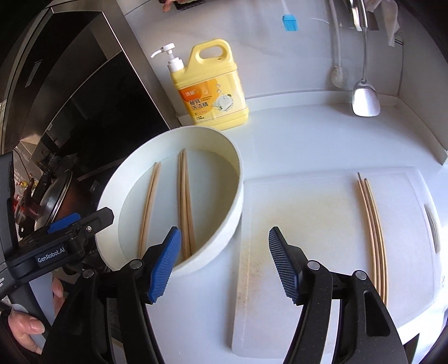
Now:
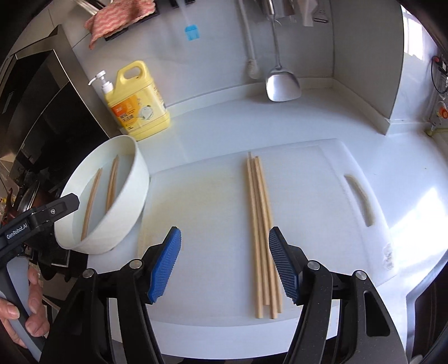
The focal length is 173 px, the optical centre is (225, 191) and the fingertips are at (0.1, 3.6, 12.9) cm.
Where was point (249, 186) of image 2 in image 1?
[365, 212]
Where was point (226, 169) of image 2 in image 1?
[338, 188]
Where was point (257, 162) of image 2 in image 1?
[368, 186]
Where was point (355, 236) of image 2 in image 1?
[429, 262]
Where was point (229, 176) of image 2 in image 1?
[343, 197]
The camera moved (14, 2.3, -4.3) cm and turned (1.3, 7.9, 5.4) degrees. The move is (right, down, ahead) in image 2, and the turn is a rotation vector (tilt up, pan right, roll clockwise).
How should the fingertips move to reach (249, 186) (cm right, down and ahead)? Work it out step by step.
In image 1: (365, 212)
Lens distortion: too large to triangulate
Depth ≈ 26.2 cm
Right of the camera = (x - centre x) * depth / focal length = (249 - 225) * 26.2 / 173 = 3.6 cm
Down from the camera = (y - centre y) * depth / focal length = (186 - 191) * 26.2 / 173 = -0.8 cm
From the fingertips = (right, down, depth) - fingertips = (3.6, -0.8, 26.2) - (0.1, 3.6, 12.9) = (3.5, -4.4, 13.3) cm
Between the fingers? no
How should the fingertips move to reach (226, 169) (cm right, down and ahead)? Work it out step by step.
In image 1: (338, 188)
Lens distortion: too large to triangulate
Depth ≈ 29.1 cm
Right of the camera = (x - centre x) * depth / focal length = (226 - 225) * 29.1 / 173 = 0.2 cm
Down from the camera = (y - centre y) * depth / focal length = (169 - 191) * 29.1 / 173 = -3.7 cm
From the fingertips = (right, down, depth) - fingertips = (0.2, -3.7, 29.1) - (0.1, 3.6, 12.9) = (0.1, -7.3, 16.2) cm
Between the fingers? no
